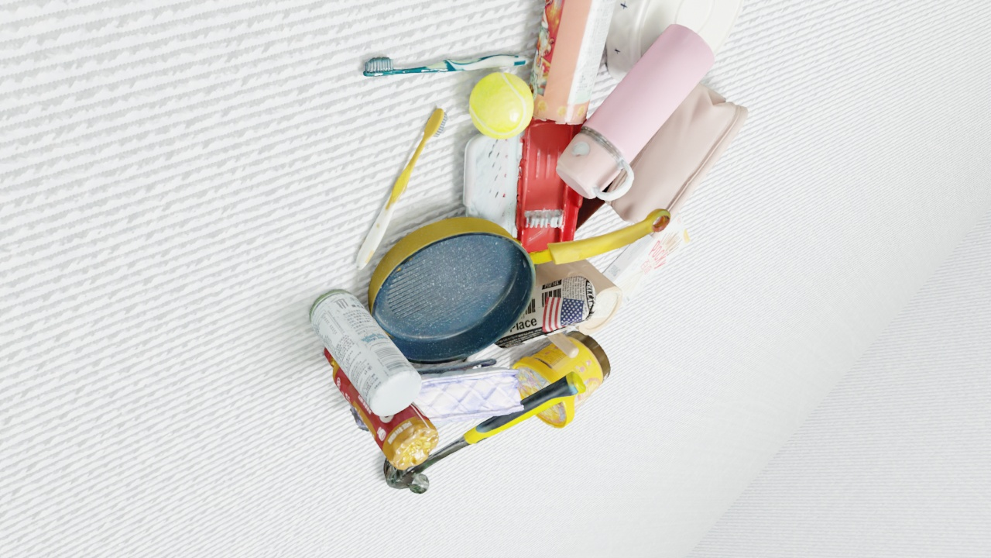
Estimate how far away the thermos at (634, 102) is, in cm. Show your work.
Opposite edges: (698, 34), (579, 193)
Physical size parallel to the image plane ≈ 21.2 cm
Size in the image = sqrt((698 - 579)^2 + (193 - 34)^2) = 199 px
Focal length ≈ 710 px
Depth = focal length * physical size / size in the image = 710 * 21.2 / 199 = 75.6 cm
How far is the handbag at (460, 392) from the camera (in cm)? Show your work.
Opposite edges: (413, 404), (519, 389)
Physical size parallel to the image plane ≈ 13.5 cm
Size in the image = sqrt((519 - 413)^2 + (404 - 389)^2) = 107 px
Depth = focal length * physical size / size in the image = 710 * 13.5 / 107 = 89.6 cm
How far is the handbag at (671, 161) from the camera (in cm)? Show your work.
Opposite edges: (723, 97), (626, 221)
Physical size parallel to the image plane ≈ 21.0 cm
Size in the image = sqrt((723 - 626)^2 + (221 - 97)^2) = 157 px
Depth = focal length * physical size / size in the image = 710 * 21.0 / 157 = 95.0 cm
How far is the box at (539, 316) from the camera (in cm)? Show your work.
Opposite edges: (497, 341), (593, 309)
Physical size parallel to the image plane ≈ 13.2 cm
Size in the image = sqrt((593 - 497)^2 + (341 - 309)^2) = 101 px
Depth = focal length * physical size / size in the image = 710 * 13.2 / 101 = 92.8 cm
